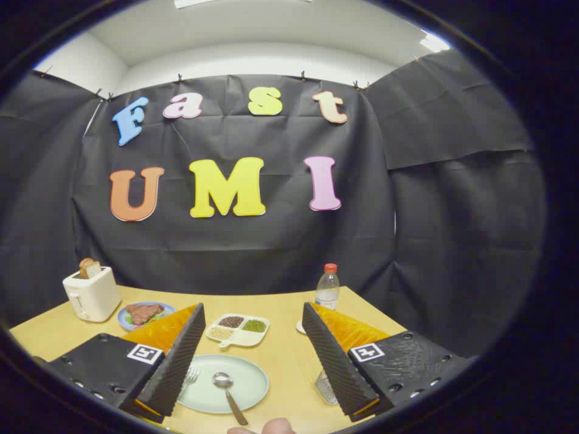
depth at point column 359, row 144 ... 41 inches.
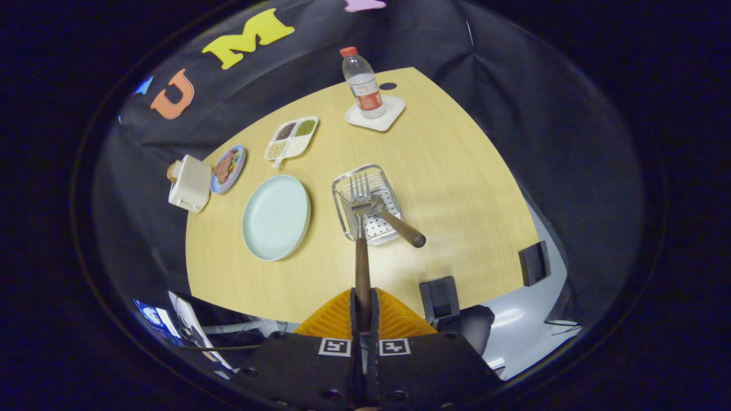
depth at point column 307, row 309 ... 11 inches.
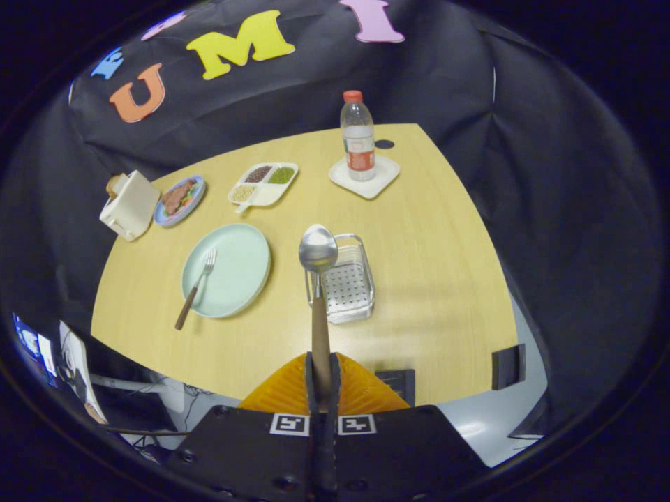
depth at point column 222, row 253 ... 17 inches.
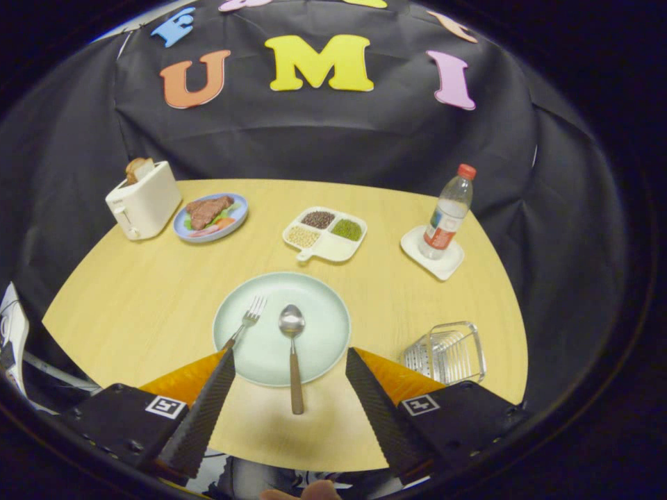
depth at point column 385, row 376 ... 4 inches.
